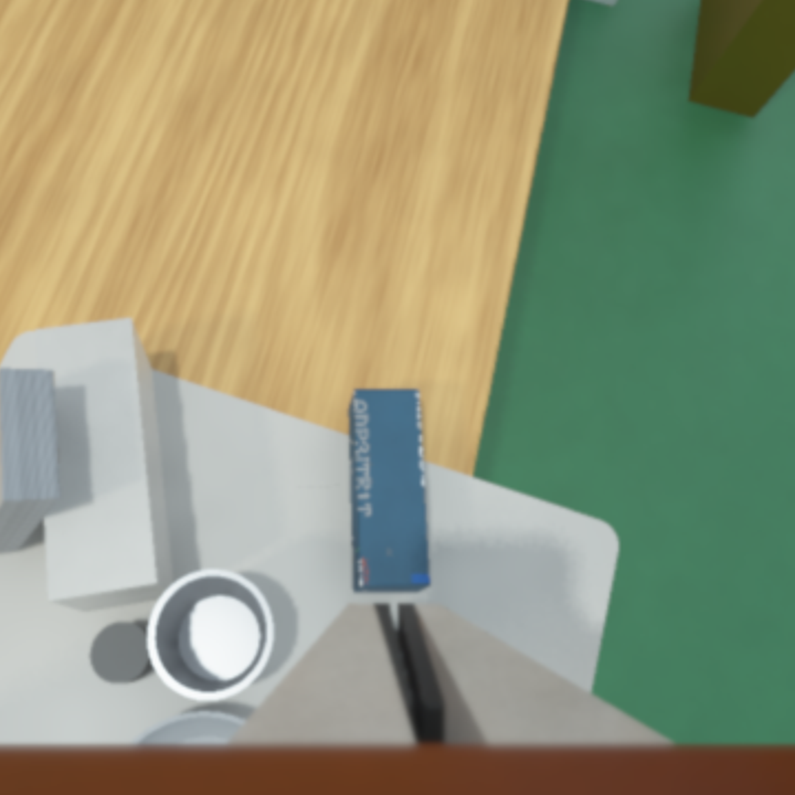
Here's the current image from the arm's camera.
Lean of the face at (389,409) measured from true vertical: 90°
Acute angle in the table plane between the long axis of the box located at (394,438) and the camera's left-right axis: 87°
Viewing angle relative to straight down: 21°
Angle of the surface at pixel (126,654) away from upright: 90°
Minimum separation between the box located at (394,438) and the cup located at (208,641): 5.0 cm
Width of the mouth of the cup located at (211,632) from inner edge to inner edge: 5.3 cm
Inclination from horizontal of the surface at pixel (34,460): 25°
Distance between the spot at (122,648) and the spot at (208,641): 4.7 cm
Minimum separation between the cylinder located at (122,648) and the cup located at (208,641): 0.7 cm
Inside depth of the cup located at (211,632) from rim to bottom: 5.8 cm
